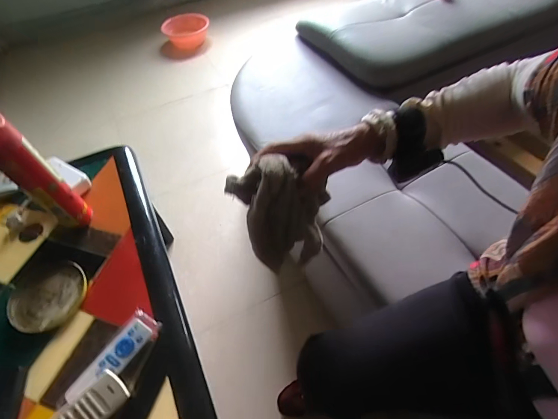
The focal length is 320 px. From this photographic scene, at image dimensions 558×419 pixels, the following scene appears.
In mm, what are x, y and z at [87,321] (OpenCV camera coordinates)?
(-351, 206, 598)

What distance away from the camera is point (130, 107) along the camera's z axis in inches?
67.36

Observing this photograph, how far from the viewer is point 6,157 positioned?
1.800ft

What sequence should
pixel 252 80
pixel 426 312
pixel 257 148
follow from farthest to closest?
pixel 252 80 → pixel 257 148 → pixel 426 312

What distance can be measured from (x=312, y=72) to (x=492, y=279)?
75.9 cm

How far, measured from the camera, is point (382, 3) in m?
1.229

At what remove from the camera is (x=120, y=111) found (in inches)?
67.41

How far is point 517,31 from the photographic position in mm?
1189

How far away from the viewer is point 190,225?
124.6cm

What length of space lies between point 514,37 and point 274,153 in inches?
51.02

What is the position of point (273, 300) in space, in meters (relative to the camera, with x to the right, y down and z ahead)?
(-0.017, 0.289, 1.038)

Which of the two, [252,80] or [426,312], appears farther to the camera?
[252,80]

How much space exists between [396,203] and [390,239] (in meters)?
0.084

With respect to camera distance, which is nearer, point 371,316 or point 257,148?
point 371,316

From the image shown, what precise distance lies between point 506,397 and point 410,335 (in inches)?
5.25

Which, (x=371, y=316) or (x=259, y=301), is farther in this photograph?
(x=259, y=301)

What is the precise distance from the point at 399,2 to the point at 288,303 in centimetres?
120.2

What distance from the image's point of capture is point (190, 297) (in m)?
1.028

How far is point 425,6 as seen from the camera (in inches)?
43.94

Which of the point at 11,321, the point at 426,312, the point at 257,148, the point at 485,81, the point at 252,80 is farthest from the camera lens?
the point at 252,80

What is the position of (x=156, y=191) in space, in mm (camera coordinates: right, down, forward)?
(-504, -73, 1341)

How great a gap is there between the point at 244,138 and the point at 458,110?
56.4cm

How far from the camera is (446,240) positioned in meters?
0.623
